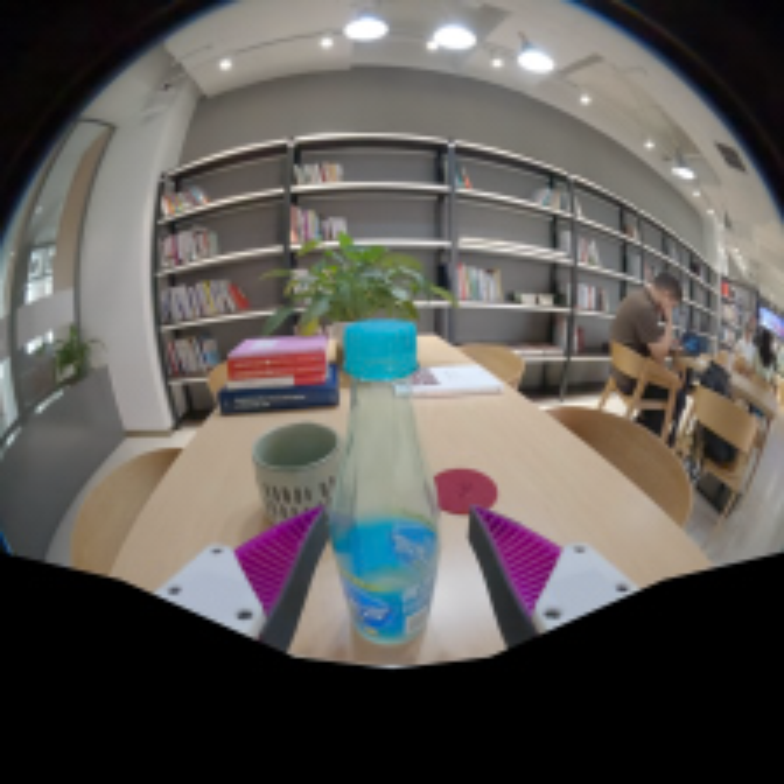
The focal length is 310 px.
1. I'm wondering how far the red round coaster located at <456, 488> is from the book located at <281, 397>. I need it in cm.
Straight line: 39.1 centimeters.
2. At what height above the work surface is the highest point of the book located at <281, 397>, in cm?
It reaches 4.5 centimeters.
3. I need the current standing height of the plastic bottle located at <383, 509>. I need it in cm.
Its top is 23.1 centimeters up.
